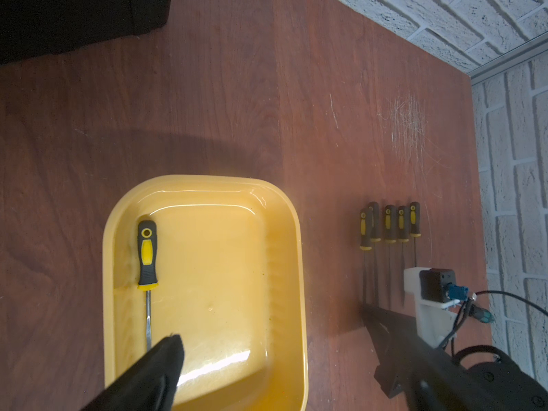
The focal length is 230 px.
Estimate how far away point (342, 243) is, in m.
0.362
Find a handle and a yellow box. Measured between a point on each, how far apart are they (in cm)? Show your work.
Handle: at (146, 233), depth ~ 22.2 cm
Yellow box: at (228, 293), depth ~ 26.7 cm
Gap in the image plane ~ 9.6 cm
Depth gap = 26.7 - 22.2 = 4.5 cm
Total distance = sqrt(gap in the image plane**2 + depth gap**2) = sqrt(9.6**2 + 4.5**2) = 10.6 cm
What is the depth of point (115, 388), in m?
0.065
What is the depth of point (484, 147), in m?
0.651
